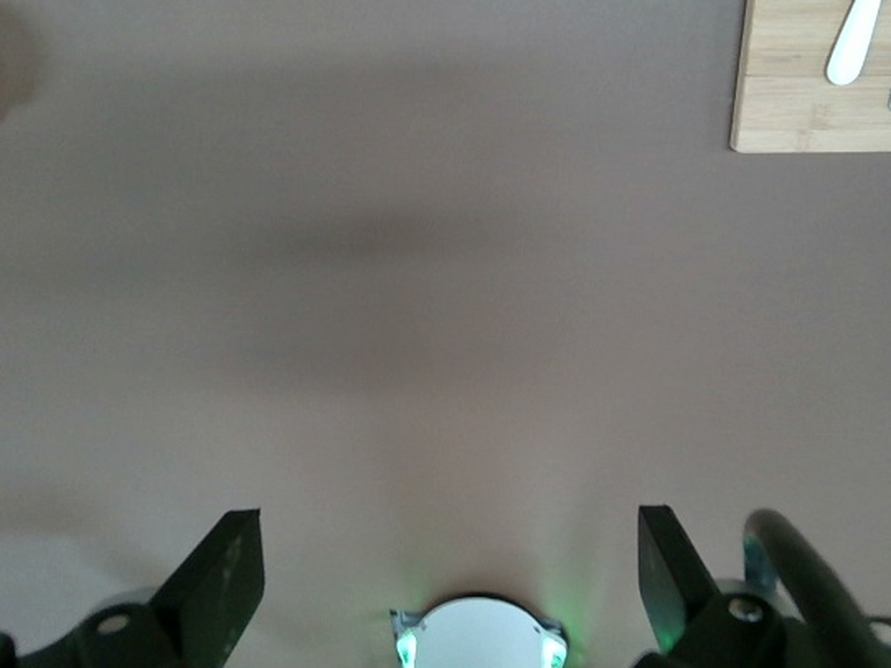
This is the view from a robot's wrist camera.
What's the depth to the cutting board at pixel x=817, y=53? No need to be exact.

44 cm.

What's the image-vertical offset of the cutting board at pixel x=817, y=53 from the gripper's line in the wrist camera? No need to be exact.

Up: 19 cm.

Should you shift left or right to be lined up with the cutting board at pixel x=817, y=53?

Right.

